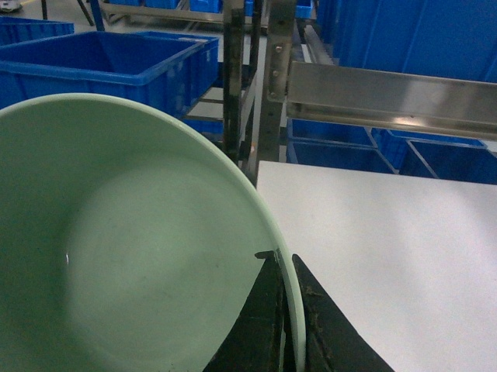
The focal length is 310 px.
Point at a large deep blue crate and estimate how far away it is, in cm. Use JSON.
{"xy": [356, 158], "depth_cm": 117.4}
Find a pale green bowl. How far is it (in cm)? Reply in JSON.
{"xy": [133, 229], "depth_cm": 12.1}
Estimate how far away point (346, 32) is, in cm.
54.0
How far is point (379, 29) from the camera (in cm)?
48.8
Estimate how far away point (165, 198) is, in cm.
11.6
